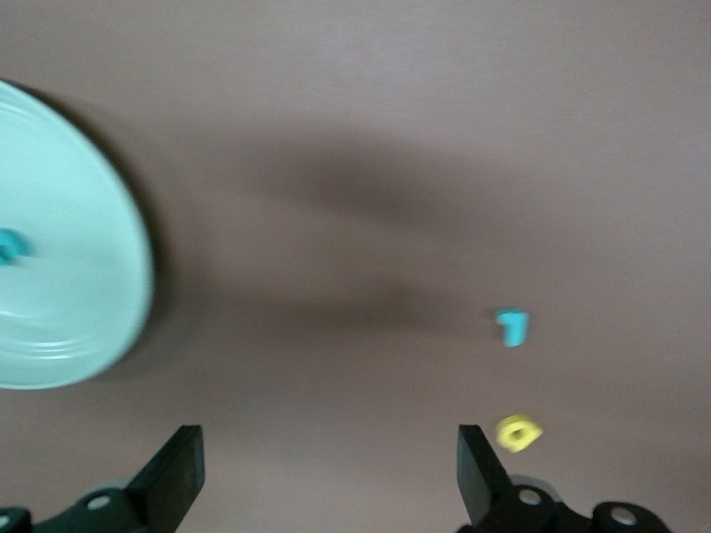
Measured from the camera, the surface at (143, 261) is two hundred fifty-two millimetres away.
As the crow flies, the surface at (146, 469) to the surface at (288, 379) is one hundred ninety-three millimetres.
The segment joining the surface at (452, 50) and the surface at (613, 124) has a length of one hundred one millimetres.
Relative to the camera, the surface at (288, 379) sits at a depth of three hundred ten millimetres.
